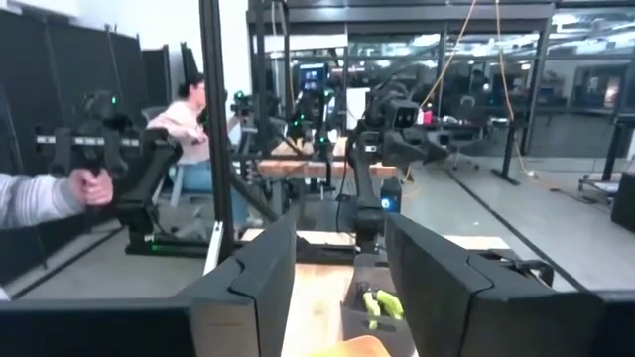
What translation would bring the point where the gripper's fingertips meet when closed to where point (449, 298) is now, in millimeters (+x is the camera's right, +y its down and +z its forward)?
(17, 7, -43)

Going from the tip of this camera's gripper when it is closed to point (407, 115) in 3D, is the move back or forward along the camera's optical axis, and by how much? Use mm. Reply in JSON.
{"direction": "forward", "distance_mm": 482}

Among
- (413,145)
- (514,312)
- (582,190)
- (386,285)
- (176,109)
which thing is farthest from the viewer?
(582,190)

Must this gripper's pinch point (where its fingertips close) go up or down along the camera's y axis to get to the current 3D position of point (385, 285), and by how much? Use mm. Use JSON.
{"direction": "down", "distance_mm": 219}

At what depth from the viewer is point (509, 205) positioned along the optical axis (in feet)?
11.500

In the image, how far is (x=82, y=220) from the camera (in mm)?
2775

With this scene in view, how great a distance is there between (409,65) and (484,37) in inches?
42.88

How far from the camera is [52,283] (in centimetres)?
214.5

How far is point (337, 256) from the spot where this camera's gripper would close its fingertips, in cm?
73.5

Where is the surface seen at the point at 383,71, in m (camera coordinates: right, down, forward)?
(0.969, -1.498, 4.641)

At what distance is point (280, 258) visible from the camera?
0.080 m

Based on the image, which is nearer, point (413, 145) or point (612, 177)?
point (413, 145)

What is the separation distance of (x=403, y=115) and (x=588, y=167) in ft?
18.147

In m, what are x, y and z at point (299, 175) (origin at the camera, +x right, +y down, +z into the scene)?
(-0.094, -0.009, 1.838)

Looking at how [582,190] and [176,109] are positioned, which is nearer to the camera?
[176,109]

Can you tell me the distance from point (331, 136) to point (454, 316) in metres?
2.218

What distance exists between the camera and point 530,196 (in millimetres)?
3772

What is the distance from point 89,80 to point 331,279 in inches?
112.43

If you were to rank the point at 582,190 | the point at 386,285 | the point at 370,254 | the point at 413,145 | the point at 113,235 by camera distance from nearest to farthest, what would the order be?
the point at 413,145, the point at 386,285, the point at 370,254, the point at 113,235, the point at 582,190

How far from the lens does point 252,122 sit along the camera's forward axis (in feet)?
9.032

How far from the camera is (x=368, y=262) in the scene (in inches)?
28.95

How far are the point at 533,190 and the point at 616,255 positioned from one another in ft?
5.211

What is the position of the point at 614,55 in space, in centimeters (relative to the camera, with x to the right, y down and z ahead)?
(410.3, -166.6, 441.7)

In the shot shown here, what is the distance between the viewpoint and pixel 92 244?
266.7 centimetres

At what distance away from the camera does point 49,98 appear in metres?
2.234

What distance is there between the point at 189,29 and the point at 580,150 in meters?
5.693

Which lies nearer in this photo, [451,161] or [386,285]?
[386,285]
